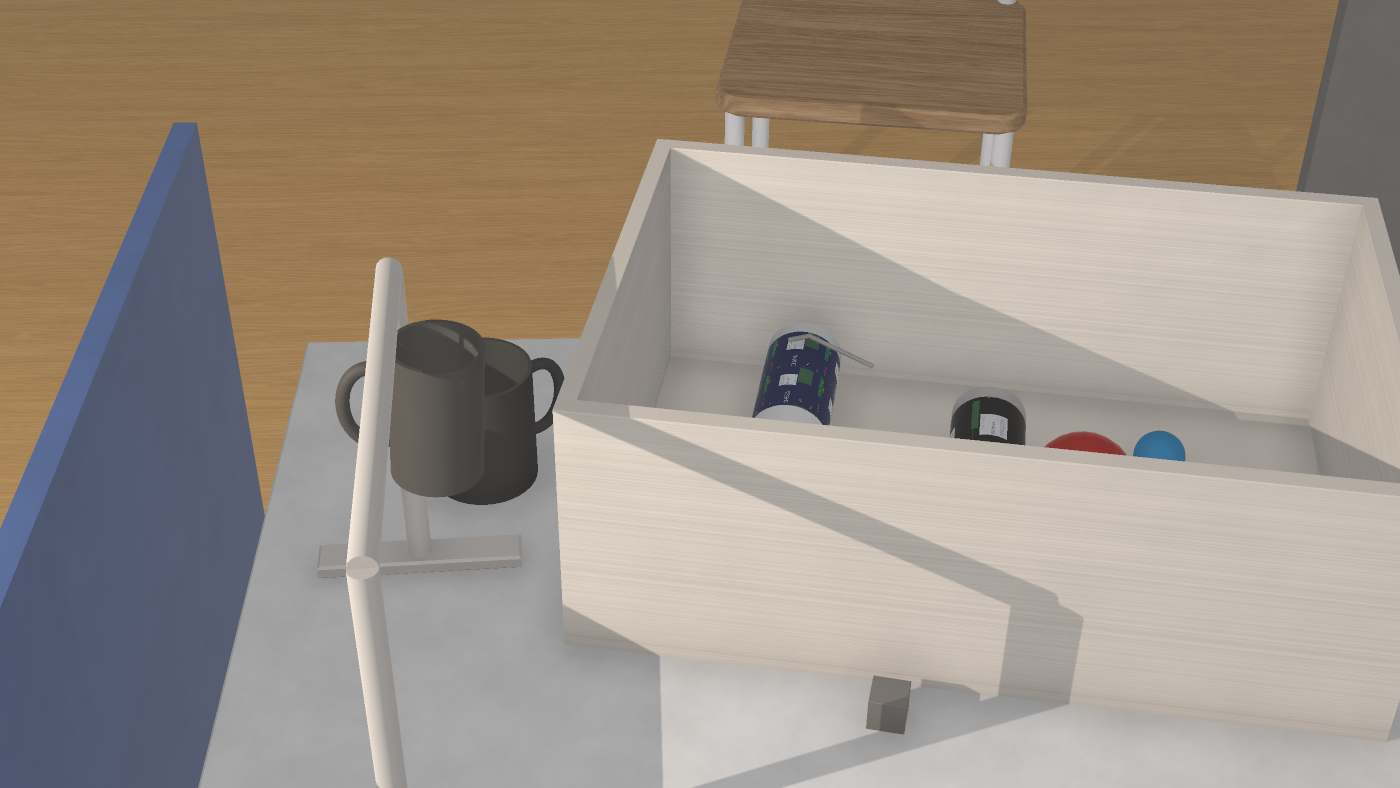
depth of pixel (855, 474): 4 feet
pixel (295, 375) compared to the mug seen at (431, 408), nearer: The mug seen at (431, 408)
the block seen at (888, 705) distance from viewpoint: 4 feet
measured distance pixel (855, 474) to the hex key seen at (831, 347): 1 foot
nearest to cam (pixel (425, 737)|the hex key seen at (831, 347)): Pixel (425, 737)
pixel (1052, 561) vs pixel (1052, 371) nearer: Pixel (1052, 561)
